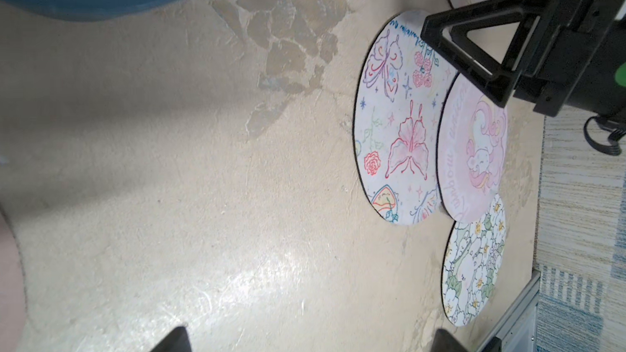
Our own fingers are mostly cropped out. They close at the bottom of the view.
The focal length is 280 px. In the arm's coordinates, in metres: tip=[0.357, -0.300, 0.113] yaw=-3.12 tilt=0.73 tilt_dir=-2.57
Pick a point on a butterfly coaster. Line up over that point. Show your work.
Butterfly coaster: pixel (408, 77)
Spot straight below the gripper: (228, 260)
Error right in the picture ≈ 0.159 m
Error up in the picture ≈ 0.120 m
Picture right, in the arm's axes = (cos(yaw), sin(yaw)) = (cos(-3.12), sin(-3.12)) = (-1.000, -0.022)
Picture up, in the arm's axes = (-sin(yaw), cos(yaw)) = (0.022, -1.000)
Move = error right · picture right + error up · picture up = 0.159 · (-1.000, -0.022) + 0.120 · (0.022, -1.000) = (-0.156, -0.123) m
Goal = tip + move = (0.357, -0.300) + (-0.156, -0.123) = (0.201, -0.423) m
Distance to move = √((-0.156)² + (-0.123)²) = 0.199 m
Already lined up (within 0.02 m)? 0.199 ≥ 0.02, so no
